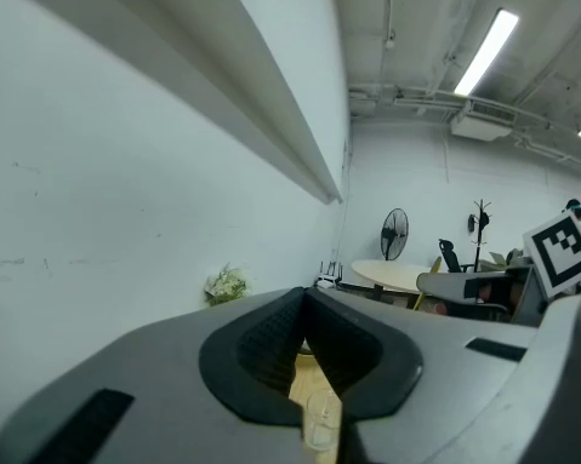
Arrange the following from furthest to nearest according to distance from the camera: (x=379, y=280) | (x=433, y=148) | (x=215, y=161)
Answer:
(x=433, y=148) > (x=379, y=280) > (x=215, y=161)

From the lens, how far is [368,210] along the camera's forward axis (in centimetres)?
294.6

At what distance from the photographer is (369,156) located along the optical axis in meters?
2.936

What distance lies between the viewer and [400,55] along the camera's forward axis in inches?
53.43

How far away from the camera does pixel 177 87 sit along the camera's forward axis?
281 mm

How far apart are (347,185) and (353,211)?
465 millimetres

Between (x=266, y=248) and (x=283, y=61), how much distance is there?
75.0 centimetres

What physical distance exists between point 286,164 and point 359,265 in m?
1.227

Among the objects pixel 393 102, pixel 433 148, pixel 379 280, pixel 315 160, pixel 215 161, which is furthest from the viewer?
pixel 433 148

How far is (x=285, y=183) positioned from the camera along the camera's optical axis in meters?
0.972

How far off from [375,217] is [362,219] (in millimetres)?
232

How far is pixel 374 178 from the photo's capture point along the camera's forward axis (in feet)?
9.566

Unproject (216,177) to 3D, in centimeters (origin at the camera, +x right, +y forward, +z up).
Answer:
(-20.9, 47.8, 14.9)

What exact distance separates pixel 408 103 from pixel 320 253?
8.962 ft

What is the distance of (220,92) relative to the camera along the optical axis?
0.391 meters

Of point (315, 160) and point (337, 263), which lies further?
point (337, 263)

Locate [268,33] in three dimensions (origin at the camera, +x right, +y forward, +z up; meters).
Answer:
(-0.054, 0.260, 0.432)

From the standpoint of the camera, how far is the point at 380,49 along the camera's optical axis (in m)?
1.283

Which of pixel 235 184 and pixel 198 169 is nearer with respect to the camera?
pixel 198 169

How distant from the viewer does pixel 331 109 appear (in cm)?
105.7

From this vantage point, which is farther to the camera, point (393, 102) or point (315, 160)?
point (393, 102)

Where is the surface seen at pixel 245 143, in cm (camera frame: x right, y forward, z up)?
(-15.5, 56.4, 29.6)

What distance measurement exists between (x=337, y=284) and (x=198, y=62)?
7.566ft
